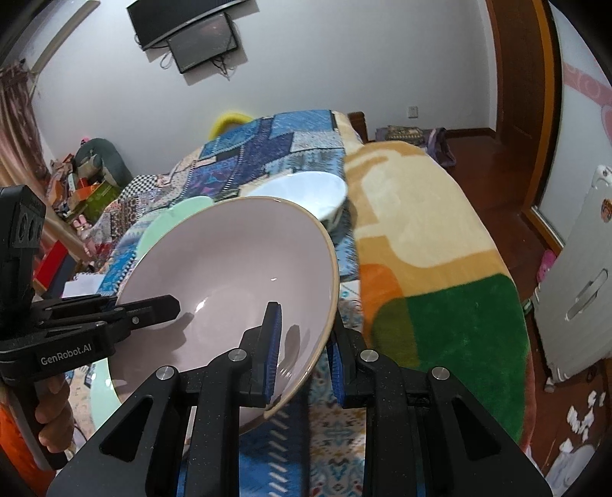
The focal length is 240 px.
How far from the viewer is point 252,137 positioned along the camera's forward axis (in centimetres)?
70.3

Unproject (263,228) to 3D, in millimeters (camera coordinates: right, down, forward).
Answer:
(-24, -18, 159)

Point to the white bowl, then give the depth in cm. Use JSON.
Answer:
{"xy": [306, 190], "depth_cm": 32.7}

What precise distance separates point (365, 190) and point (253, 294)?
0.708ft

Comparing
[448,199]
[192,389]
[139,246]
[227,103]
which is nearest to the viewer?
[192,389]

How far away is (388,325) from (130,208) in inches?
44.73

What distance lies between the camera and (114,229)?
2.859 ft

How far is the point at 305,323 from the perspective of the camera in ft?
0.402

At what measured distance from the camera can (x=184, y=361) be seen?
0.140 meters

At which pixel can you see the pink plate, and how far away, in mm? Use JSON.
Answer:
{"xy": [229, 290], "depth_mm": 170}

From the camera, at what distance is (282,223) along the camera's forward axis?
0.147 m

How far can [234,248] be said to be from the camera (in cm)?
17.2

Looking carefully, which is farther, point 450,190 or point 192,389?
point 450,190

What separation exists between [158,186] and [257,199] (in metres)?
0.989

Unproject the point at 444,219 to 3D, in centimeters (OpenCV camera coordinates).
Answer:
(15.7, -3.8, 21.9)

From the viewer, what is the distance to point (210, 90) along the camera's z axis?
1169 mm

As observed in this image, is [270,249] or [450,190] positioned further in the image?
[450,190]

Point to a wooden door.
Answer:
(520, 77)

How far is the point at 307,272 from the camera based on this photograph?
13.1cm

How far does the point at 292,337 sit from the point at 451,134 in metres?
2.104
